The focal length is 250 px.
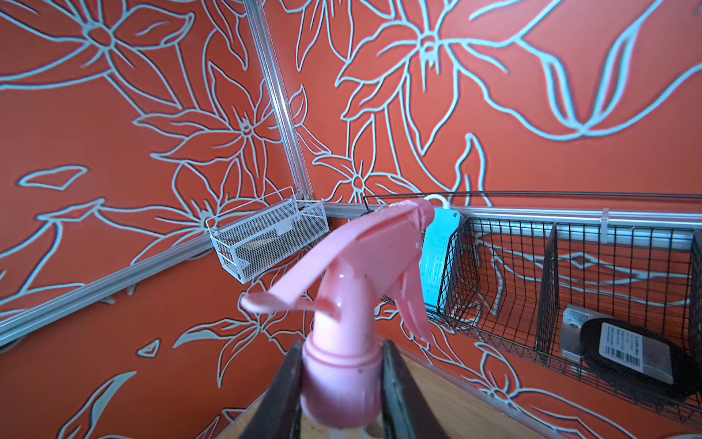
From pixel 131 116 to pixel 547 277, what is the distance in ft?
2.427

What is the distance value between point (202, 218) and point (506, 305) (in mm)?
670

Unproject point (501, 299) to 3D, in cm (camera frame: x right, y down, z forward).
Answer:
(28.8, 14.6, 44.8)

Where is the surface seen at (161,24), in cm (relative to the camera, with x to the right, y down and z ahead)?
(-39.1, -37.9, 52.6)

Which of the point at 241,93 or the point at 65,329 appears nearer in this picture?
the point at 65,329

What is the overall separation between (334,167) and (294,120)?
18.6cm

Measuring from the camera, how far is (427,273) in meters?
0.387

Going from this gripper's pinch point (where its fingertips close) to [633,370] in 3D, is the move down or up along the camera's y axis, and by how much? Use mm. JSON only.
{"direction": "down", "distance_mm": 89}

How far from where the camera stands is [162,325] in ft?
1.817

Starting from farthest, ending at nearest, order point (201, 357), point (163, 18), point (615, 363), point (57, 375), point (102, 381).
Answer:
point (201, 357) > point (163, 18) > point (102, 381) > point (57, 375) > point (615, 363)

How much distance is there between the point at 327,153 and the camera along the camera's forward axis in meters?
0.649

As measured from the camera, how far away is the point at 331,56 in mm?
526

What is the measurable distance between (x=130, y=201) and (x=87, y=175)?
0.246ft

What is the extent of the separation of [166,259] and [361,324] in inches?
23.62

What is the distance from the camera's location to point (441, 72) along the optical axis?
0.384m

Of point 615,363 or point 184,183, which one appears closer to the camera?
point 615,363

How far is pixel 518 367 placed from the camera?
1.541 feet

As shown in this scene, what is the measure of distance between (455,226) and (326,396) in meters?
0.344

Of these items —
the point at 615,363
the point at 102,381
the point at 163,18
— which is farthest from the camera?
the point at 163,18

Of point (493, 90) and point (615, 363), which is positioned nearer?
point (615, 363)

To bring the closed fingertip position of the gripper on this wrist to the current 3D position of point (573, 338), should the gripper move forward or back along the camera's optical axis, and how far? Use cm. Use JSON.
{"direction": "forward", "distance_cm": 19.7}

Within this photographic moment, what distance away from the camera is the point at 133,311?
518 millimetres

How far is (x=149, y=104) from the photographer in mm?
519

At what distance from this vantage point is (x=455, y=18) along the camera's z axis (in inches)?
13.63

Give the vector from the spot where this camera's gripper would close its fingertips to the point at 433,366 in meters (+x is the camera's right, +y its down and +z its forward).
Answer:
(0.229, 0.310, 0.528)

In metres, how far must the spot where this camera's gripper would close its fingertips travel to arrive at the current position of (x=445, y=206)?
0.348

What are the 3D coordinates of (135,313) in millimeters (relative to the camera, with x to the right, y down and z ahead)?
(-441, 197, 521)
